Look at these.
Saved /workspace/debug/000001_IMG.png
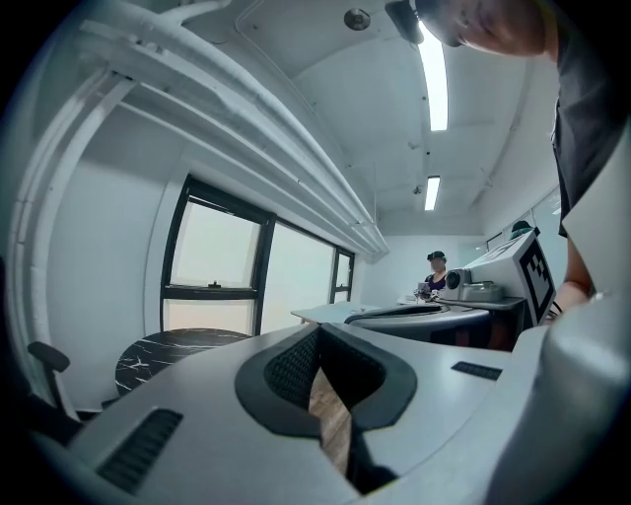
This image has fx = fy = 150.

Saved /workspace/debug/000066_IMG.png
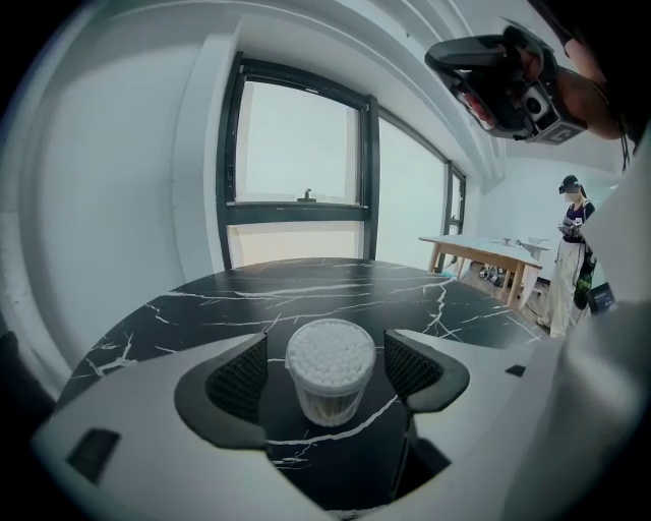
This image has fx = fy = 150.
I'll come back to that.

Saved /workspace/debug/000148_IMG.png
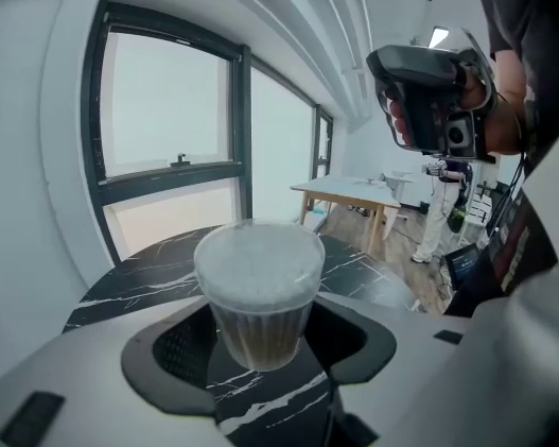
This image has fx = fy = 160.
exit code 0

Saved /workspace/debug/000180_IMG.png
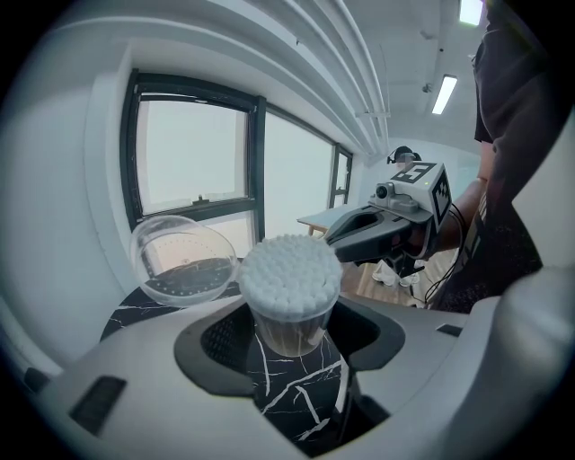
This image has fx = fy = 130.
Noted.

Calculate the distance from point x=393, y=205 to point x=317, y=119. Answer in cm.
~156 cm

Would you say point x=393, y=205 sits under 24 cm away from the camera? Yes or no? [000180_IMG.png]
yes

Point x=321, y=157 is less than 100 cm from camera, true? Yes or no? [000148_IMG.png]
no

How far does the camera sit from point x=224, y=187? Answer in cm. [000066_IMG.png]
~54 cm

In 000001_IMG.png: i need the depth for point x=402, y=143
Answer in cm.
~181 cm

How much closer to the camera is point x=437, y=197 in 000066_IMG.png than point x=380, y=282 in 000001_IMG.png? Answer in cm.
215 cm

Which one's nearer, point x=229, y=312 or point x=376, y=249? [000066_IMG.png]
point x=229, y=312

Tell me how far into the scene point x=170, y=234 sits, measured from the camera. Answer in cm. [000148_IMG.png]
~76 cm

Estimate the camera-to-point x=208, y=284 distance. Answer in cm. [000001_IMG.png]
~111 cm

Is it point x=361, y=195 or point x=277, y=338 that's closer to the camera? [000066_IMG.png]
point x=277, y=338

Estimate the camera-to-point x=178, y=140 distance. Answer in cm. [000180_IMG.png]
~60 cm

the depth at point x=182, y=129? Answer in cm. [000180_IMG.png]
~59 cm

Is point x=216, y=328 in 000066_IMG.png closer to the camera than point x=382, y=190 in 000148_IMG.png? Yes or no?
yes

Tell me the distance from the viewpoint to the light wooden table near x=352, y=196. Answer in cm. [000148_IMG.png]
~103 cm

